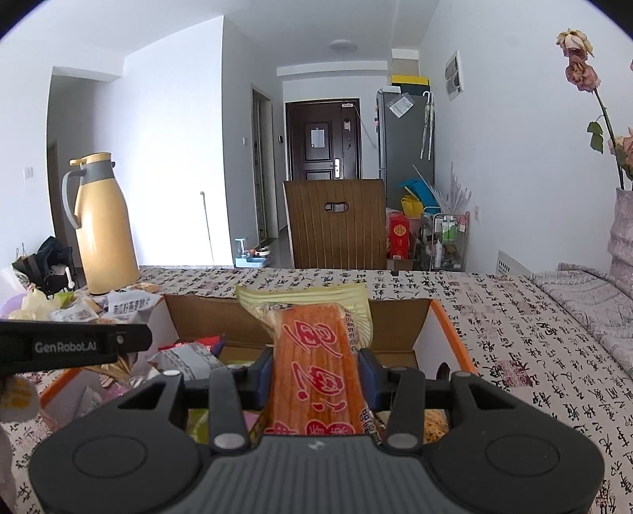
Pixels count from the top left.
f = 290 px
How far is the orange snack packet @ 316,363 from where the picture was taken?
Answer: Maybe 12.7 centimetres.
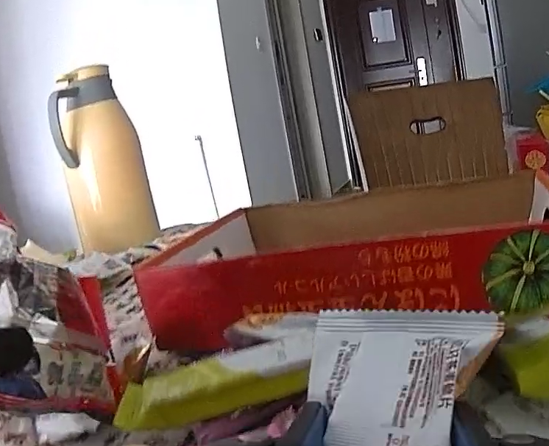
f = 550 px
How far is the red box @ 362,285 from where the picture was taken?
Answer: Maybe 35.8 centimetres.
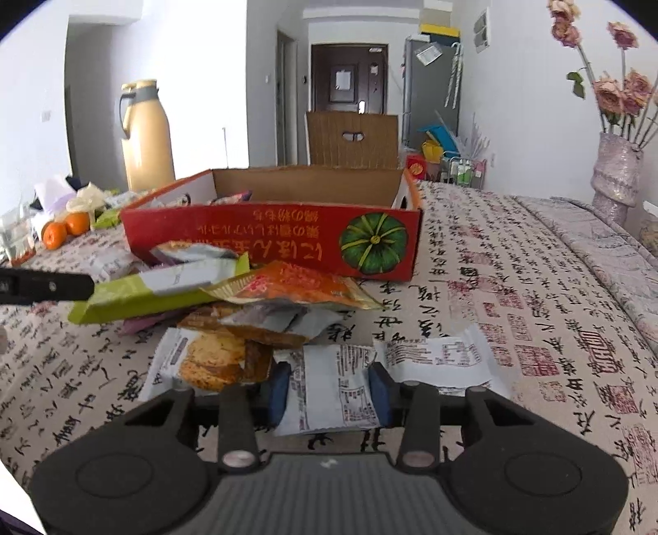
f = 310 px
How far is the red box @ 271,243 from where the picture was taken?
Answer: Maybe 27.7 centimetres.
